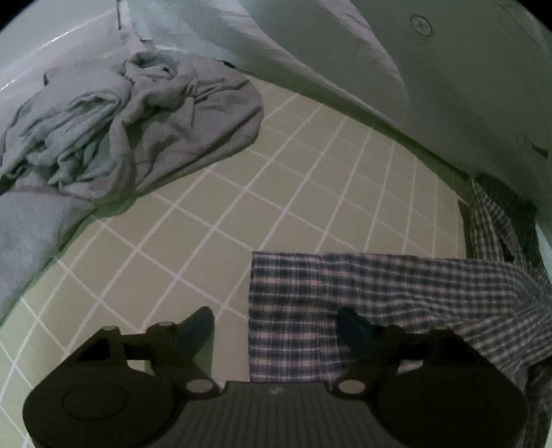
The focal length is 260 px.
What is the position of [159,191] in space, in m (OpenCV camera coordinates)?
(-0.096, -0.045, 0.192)

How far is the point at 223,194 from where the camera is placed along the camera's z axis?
8.03 inches

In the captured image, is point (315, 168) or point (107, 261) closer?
point (107, 261)

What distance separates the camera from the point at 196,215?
0.19 meters

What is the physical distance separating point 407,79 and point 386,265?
9.46 inches

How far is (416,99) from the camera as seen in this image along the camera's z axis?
0.25 metres

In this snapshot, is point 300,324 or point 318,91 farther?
point 318,91

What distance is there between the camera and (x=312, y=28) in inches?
8.93

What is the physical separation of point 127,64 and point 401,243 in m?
0.38

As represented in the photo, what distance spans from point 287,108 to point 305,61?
7.7 cm

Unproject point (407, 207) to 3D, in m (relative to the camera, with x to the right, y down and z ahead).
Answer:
(0.141, -0.042, 0.250)

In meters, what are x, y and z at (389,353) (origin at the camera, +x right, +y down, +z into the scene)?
(0.038, 0.036, 0.075)

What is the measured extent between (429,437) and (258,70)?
0.41 m

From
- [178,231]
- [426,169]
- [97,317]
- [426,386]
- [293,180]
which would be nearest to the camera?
[426,386]

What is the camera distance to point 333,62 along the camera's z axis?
25.8 centimetres

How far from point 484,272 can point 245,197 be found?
9.40 inches

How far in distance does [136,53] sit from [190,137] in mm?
199

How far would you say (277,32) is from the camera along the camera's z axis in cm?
24.9

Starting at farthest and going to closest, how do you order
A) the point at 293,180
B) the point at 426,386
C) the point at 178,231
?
the point at 293,180
the point at 178,231
the point at 426,386

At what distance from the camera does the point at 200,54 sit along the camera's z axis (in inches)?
12.62

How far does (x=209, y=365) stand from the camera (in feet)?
0.47

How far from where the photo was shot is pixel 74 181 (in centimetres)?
15.8

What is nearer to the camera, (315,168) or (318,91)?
(315,168)
